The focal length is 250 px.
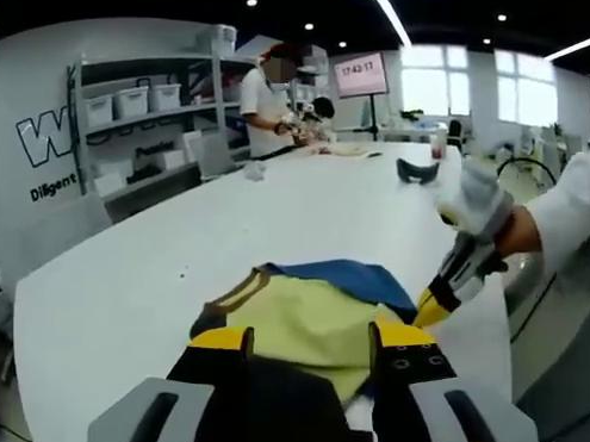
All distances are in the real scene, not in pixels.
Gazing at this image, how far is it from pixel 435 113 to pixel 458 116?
1.724ft

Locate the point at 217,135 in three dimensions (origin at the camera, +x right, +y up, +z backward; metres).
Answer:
(-0.810, 0.872, -2.412)

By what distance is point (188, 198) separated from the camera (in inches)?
40.00

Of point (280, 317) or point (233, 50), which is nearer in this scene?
point (280, 317)

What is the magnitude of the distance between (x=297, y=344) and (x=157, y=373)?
20.4 cm

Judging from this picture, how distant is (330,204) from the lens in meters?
0.76

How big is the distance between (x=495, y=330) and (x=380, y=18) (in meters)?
5.42

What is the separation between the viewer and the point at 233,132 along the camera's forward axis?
11.216 ft

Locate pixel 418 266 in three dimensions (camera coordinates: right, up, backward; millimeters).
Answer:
(228, -86, -424)

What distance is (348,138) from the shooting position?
2.21 metres

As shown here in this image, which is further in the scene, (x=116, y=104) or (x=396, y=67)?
(x=396, y=67)

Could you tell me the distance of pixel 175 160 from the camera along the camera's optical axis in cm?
227.1

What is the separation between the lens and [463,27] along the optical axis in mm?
2844

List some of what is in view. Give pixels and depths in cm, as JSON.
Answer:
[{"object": "dark sleeve", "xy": [291, 427], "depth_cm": 19.0}]

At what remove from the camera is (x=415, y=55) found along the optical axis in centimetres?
421.8

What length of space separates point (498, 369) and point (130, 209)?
9.378 feet

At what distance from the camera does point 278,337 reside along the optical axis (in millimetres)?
301

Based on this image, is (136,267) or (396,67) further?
(396,67)
